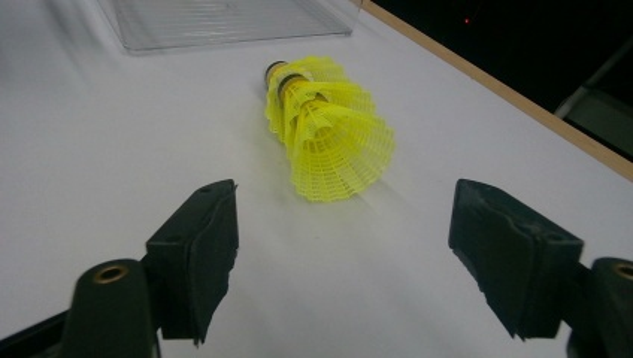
Prompt: Ignore everything else; how wide is the yellow plastic shuttlecock at (336,148) (centimetres)?
Response: About 6.4 cm.

Prompt: I'd like the real length of the yellow plastic shuttlecock at (336,148), please. (in centimetres)
Response: About 9.5 cm.

Prompt: What's the camera's distance to the yellow plastic shuttlecock at (336,148) (centimetres)?
Response: About 22.1 cm.

